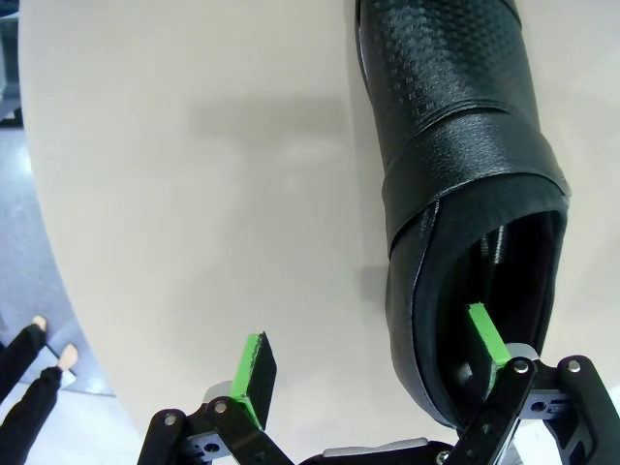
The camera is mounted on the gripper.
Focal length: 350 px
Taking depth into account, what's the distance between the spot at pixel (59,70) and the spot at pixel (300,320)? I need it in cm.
That's roughly 21.8 cm.

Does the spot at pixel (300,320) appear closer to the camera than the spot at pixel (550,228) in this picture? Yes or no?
no

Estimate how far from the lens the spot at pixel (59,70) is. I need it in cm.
Somewhere near 15.3 cm.

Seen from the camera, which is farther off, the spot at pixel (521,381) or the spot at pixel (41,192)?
The more distant is the spot at pixel (41,192).

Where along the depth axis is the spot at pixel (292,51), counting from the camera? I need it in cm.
The camera is 16.0 cm from the spot at pixel (292,51).

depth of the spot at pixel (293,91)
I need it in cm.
It's about 16.8 cm away.

